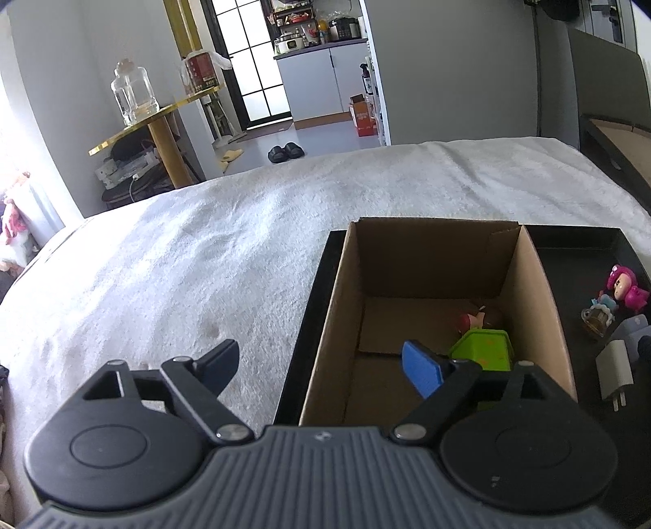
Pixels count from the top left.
Prompt: Please report the distance between the lens and the spot at column 268, row 143.
Response: about 244.6 cm

Prompt: Please report the distance between the lens and the spot at column 246, row 140.
Response: about 272.0 cm

Prompt: Please report the distance between the lens and the spot at column 91, row 430.
Response: about 4.7 cm

Prompt: Please report the distance between the lens and the spot at column 407, row 232.
Response: about 24.4 cm

Prompt: Please report the distance between the lens and the spot at column 106, row 150.
Response: about 132.2 cm

Prompt: Please report the distance between the lens and the spot at column 186, row 301.
Response: about 37.5 cm

Prompt: Estimate the real-world distance between the spot at column 407, row 232 and the spot at column 268, row 143.
Response: about 250.1 cm

Prompt: Can you tell how far the spot at column 431, row 410 is from the camera?
Response: about 6.6 cm

